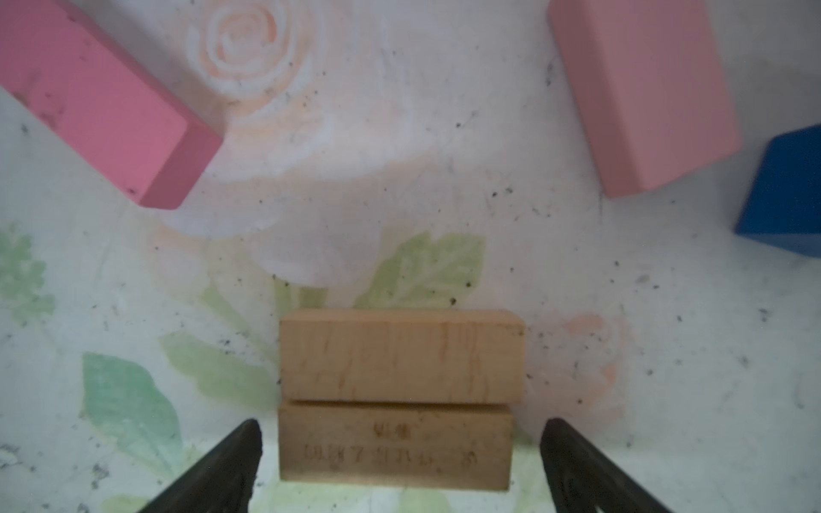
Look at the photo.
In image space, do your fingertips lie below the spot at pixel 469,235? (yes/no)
Yes
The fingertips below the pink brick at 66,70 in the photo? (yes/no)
Yes
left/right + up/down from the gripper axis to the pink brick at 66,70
Left by 0.093 metres; up by 0.099 metres
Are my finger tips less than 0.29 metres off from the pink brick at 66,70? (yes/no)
Yes
